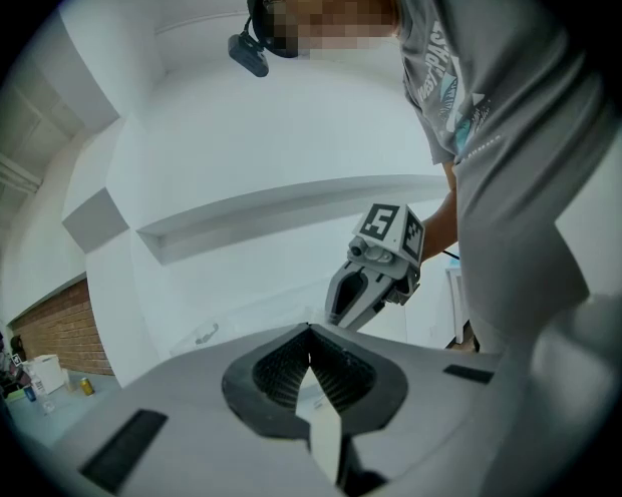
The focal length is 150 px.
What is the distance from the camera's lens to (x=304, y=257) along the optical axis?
2.422 feet

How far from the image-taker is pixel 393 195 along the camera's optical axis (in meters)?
0.926

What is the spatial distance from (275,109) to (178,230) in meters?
0.793

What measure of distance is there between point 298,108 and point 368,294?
94.3 cm

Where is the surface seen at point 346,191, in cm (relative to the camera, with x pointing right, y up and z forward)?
(20.6, 32.8, 83.2)

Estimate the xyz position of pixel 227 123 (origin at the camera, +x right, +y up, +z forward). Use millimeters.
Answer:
(-407, 609, 553)

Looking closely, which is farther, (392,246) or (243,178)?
(243,178)

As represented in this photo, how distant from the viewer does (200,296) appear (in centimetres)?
59.5

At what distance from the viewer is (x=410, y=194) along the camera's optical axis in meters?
0.973

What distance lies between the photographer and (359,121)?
72.5 centimetres

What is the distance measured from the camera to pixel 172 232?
59.2cm

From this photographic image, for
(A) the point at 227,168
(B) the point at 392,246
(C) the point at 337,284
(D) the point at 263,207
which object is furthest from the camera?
(D) the point at 263,207

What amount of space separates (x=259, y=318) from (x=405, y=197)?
1182 millimetres

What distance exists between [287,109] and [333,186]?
1.622 feet

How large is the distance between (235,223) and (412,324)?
1.183 meters

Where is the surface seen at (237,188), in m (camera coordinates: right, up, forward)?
(-0.295, 0.239, 0.547)

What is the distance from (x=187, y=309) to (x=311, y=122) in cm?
110.9

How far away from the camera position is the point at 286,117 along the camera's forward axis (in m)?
0.616

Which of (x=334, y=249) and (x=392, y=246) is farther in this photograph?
(x=334, y=249)

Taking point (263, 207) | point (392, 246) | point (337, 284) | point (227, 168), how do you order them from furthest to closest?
1. point (263, 207)
2. point (227, 168)
3. point (337, 284)
4. point (392, 246)

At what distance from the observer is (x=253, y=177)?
56.1 cm

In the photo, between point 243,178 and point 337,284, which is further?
point 243,178

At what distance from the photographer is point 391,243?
17.0 cm
